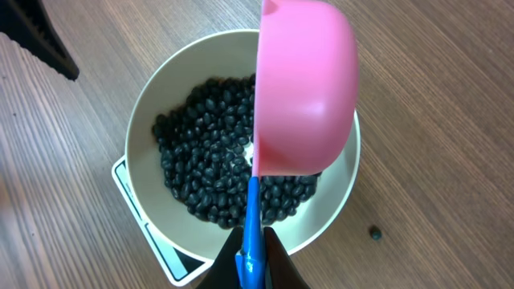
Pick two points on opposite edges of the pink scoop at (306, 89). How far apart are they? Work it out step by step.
Real size ≈ 3.9 cm
Edge pixels: (255, 87), (357, 91)
Size in the image = √((357 - 255)² + (91 - 87)²) = 102 px
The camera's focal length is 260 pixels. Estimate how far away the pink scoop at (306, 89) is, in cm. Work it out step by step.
Depth = focal length × real size / size in the image = 260 × 3.9 / 102 = 9.9 cm
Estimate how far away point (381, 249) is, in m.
0.245
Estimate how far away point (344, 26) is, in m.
0.099
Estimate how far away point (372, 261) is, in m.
0.245
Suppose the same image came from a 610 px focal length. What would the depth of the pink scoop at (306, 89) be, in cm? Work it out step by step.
Depth = focal length × real size / size in the image = 610 × 3.9 / 102 = 23.3 cm
